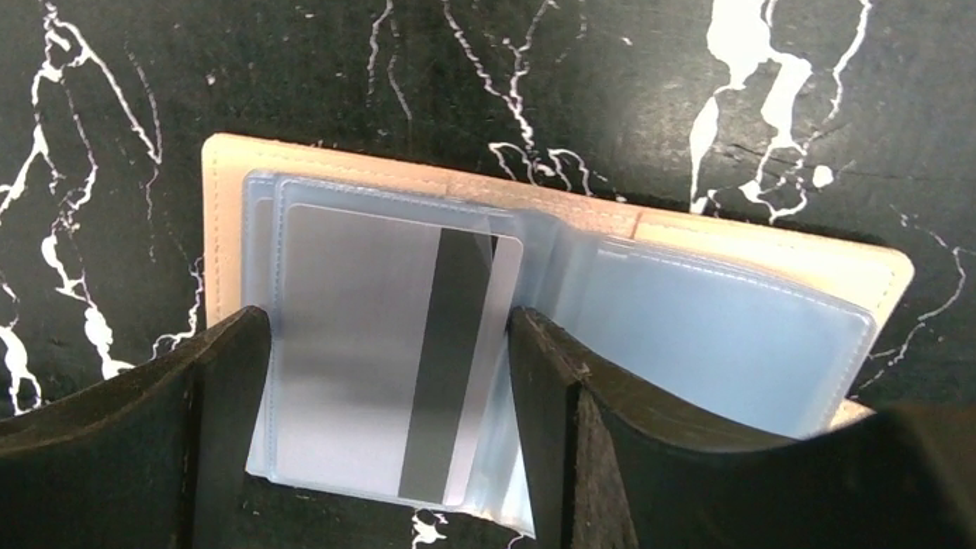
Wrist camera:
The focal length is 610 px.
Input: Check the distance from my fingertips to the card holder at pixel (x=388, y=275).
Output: 1.2 centimetres.
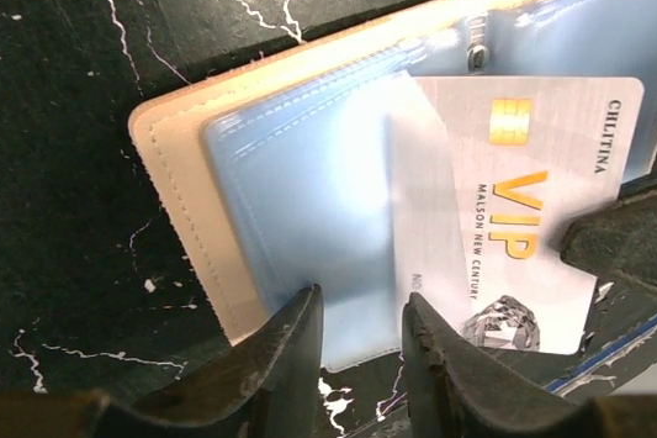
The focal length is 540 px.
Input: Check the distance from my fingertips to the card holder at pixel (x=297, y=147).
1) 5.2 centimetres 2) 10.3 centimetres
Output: 1
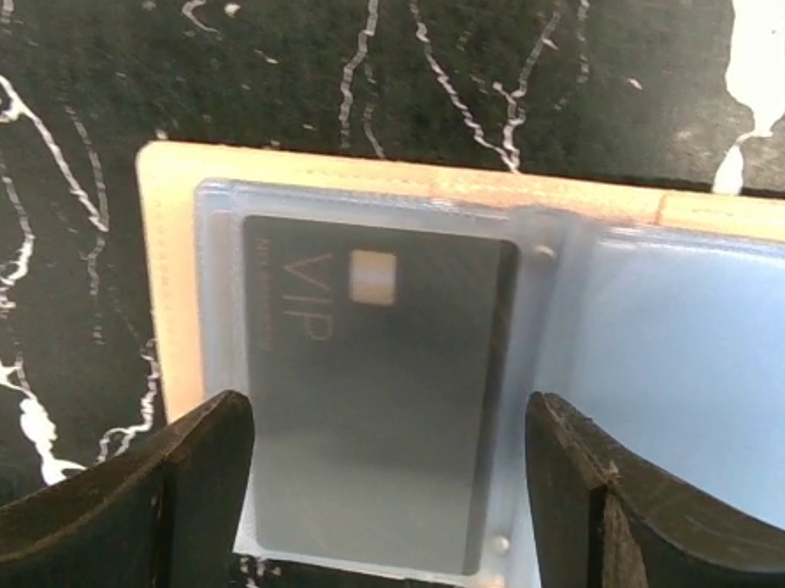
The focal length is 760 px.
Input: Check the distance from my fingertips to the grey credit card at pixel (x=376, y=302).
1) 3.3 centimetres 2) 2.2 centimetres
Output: 2
